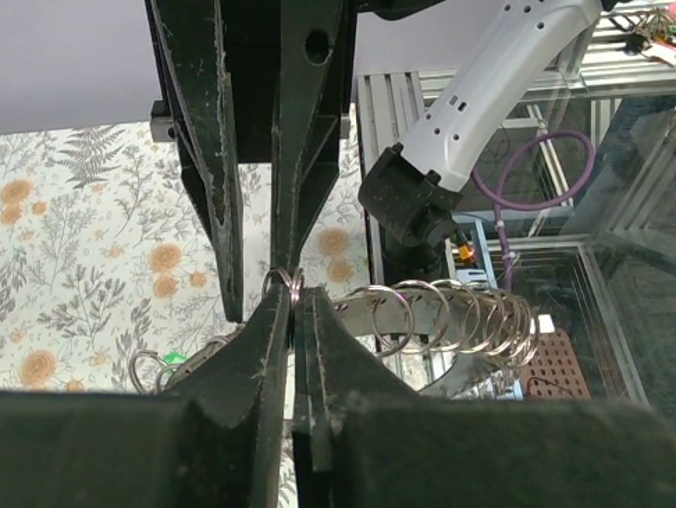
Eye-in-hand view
Between pixel (342, 80) and pixel (17, 267), the one lying at greater depth is pixel (17, 267).
The offset in depth of pixel (109, 91) relative to pixel (538, 408) is 29.7 inches.
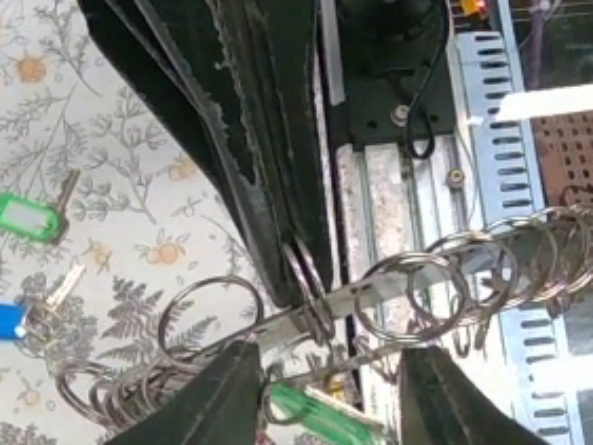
Between pixel (340, 239) and pixel (309, 197), the one lying at greater depth is pixel (340, 239).
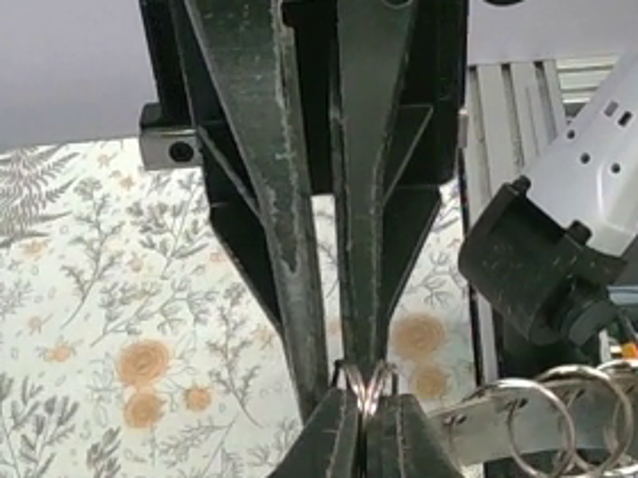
Between pixel (297, 64) and pixel (92, 128), the one lying at greater depth is pixel (92, 128).
